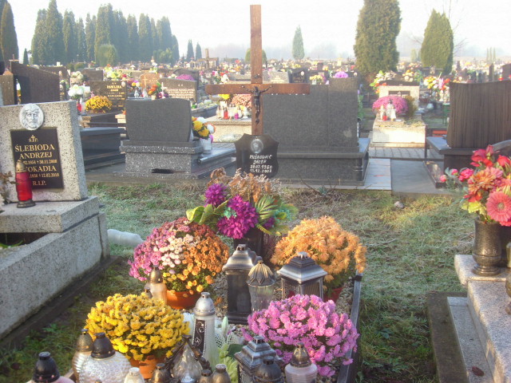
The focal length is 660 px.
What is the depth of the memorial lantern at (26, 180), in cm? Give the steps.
Edge pixels: (21, 159), (24, 207)
Real size ≈ 33.6 cm
Apparent size = √((24 - 21)² + (207 - 159)²) = 48 px
Distance from the camera = focal length · real size / apparent size = 660 · 33.6 / 48 = 462.0 cm
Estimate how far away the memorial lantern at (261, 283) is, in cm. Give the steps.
Edge pixels: (258, 260), (266, 308)
Real size ≈ 23.3 cm
Apparent size = √((266 - 258)² + (308 - 260)²) = 49 px
Distance from the camera = focal length · real size / apparent size = 660 · 23.3 / 49 = 313.8 cm
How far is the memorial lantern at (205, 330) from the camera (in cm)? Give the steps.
Edge pixels: (207, 292), (212, 367)
Real size ≈ 33.7 cm
Apparent size = √((212 - 207)² + (367 - 292)²) = 75 px
Distance from the camera = focal length · real size / apparent size = 660 · 33.7 / 75 = 296.6 cm
